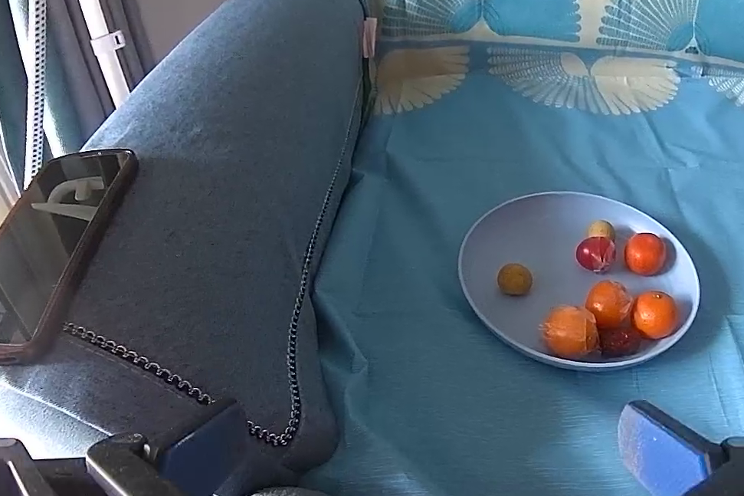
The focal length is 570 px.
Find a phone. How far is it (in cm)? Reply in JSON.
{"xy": [12, 303], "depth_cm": 22.9}
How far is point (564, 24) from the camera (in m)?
0.71
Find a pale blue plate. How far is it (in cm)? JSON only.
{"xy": [535, 231], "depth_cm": 49.9}
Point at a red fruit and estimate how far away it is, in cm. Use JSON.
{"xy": [595, 255], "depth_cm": 45.9}
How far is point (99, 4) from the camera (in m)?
0.65
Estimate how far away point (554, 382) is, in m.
0.39
